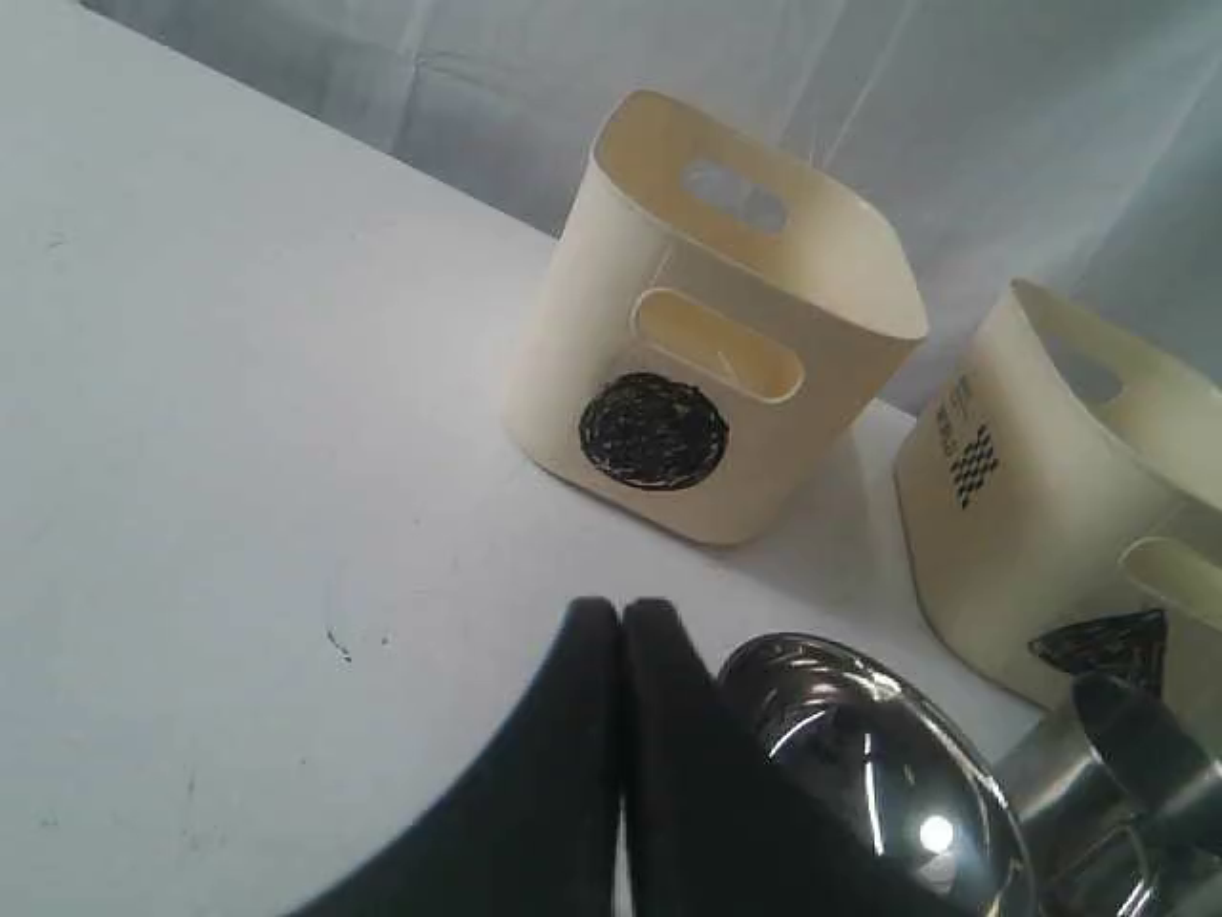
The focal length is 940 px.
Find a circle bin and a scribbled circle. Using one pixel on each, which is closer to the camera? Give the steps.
Circle bin: pixel (778, 323), depth ≈ 39.5 cm
Scribbled circle: pixel (652, 430), depth ≈ 43.6 cm
Comparison: 39.5 < 43.6
Closer: circle bin
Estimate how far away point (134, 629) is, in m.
0.297
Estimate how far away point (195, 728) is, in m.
0.280
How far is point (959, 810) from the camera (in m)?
0.321
